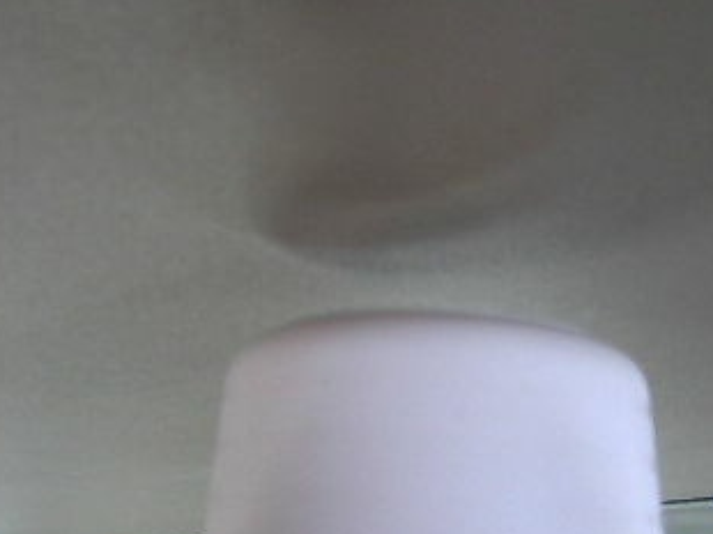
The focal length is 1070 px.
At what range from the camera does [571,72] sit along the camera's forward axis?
103mm

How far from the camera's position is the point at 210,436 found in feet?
1.075

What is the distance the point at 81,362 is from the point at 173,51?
0.135 meters

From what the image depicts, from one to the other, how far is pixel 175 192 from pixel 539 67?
49 mm

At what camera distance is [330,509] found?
0.317 ft

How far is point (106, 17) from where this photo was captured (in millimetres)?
88

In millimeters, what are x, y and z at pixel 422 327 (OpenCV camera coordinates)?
(6, 6, 104)

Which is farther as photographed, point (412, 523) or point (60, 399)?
point (60, 399)

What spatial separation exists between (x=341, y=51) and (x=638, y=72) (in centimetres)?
3.0

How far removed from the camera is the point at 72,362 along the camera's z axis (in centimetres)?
21.8

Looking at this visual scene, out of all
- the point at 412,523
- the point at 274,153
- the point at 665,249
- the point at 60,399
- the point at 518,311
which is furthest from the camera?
the point at 60,399

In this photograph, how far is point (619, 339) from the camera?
0.224m

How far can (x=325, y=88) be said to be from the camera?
0.341 feet

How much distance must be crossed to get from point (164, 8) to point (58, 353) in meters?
0.135

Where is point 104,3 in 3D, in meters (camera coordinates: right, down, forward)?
(-0.021, -0.022, 0.086)

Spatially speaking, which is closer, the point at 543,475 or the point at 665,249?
the point at 543,475

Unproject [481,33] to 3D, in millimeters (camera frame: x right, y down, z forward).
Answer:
(11, -21, 95)

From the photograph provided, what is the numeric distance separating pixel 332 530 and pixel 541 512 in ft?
0.062

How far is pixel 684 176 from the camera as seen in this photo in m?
0.133

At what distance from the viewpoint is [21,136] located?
11.1cm

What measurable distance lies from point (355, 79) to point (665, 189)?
5.4 centimetres

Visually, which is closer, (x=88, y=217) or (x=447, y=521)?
(x=447, y=521)

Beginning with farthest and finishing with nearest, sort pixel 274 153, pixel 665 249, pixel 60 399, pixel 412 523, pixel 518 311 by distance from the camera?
pixel 60 399, pixel 518 311, pixel 665 249, pixel 274 153, pixel 412 523
